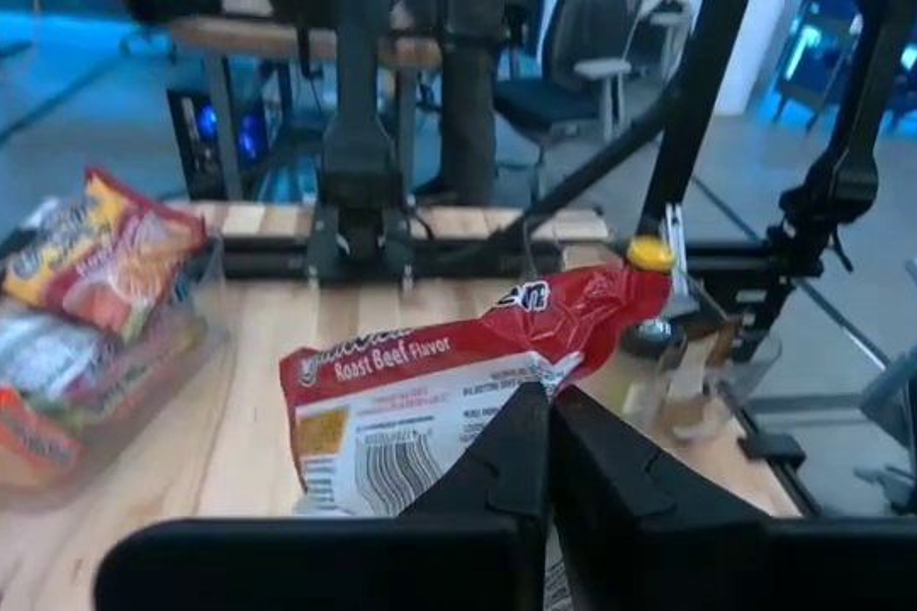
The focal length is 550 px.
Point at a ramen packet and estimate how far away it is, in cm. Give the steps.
Position in the image: (95, 270)
Endpoints: (42, 226), (170, 288)
Size in pixels = √((170 - 42)² + (288 - 226)²) = 142 px
Physical size ≈ 10.6 cm
Depth = focal length × physical size / size in pixels = 550 × 10.6 / 142 = 41.1 cm
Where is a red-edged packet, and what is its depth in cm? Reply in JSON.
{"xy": [398, 396], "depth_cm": 12.2}
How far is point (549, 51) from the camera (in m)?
2.620
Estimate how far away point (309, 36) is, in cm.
159.9
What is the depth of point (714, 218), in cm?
286.1
